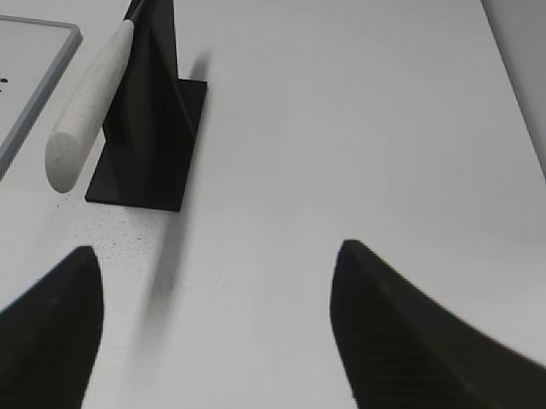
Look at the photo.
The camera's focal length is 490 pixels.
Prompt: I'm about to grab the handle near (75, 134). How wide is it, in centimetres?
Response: Approximately 2 centimetres.

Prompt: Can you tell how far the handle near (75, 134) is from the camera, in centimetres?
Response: Approximately 25 centimetres.

